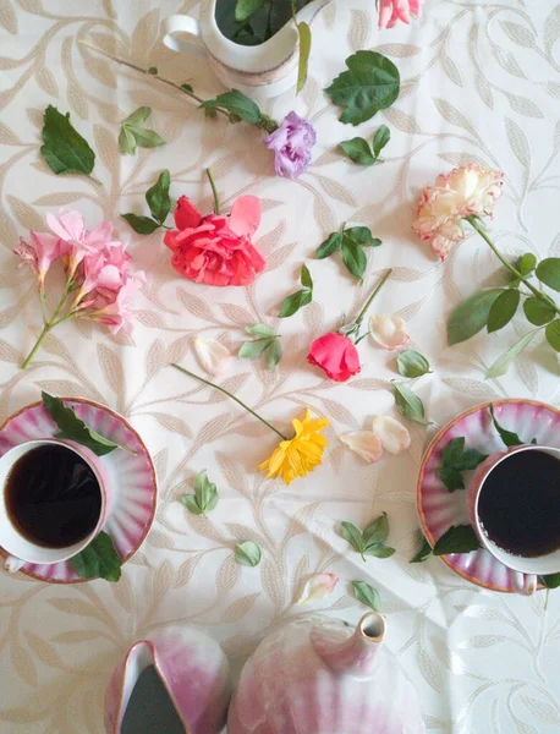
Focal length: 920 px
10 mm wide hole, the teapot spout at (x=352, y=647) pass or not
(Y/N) N
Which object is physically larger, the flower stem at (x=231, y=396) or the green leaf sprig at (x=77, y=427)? The flower stem
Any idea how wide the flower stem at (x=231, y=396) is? Roughly 3 mm
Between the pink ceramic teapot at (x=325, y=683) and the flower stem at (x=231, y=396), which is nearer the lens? The pink ceramic teapot
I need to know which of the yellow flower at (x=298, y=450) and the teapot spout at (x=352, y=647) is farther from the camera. The yellow flower
